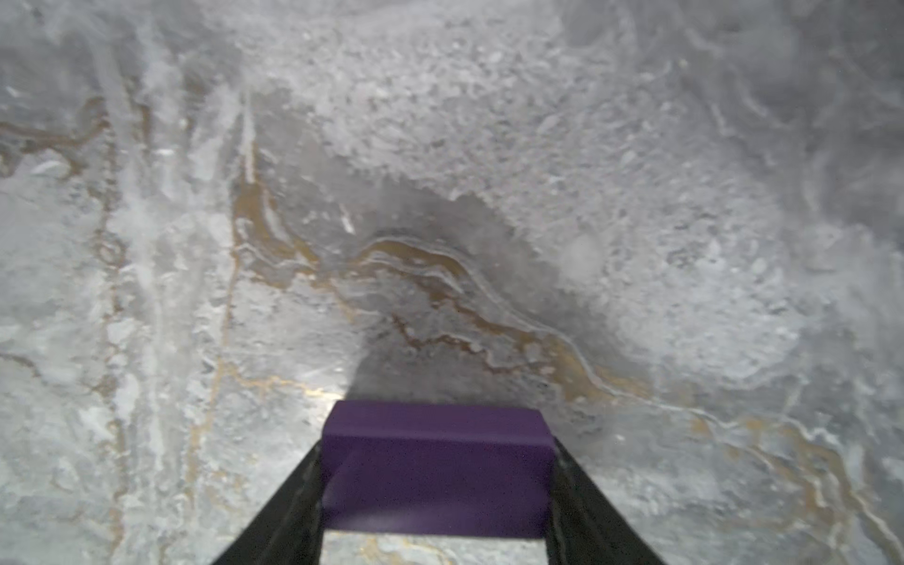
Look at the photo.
Q: How long is the separate purple block near (440, 469) in reality? In inches, please. Leave out the unit.
A: 2.4
Q: How far is the separate purple block near (440, 469) from where the picture was taken? In inches, please. Leave out the unit.
A: 3.2
